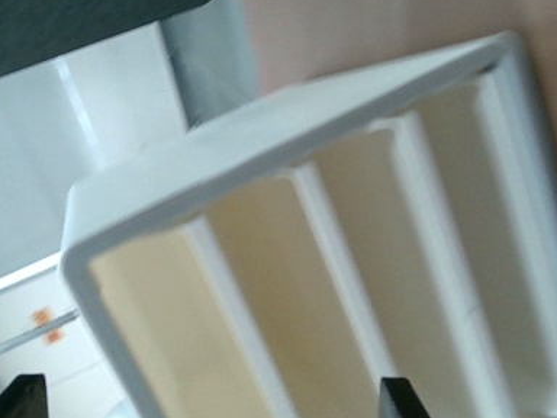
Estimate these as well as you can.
camera range to the spot at pixel (554, 193): 14.5 in
depth separation the spot at pixel (553, 21) to the spot at pixel (271, 89): 17.0 in
measured depth of the spot at pixel (553, 306): 15.4 in
depth of the spot at pixel (273, 389): 12.7 in
real distance the spot at pixel (379, 335) to the spot at pixel (554, 193): 5.8 in
sensor-to-spot at pixel (533, 121) distance: 13.9 in
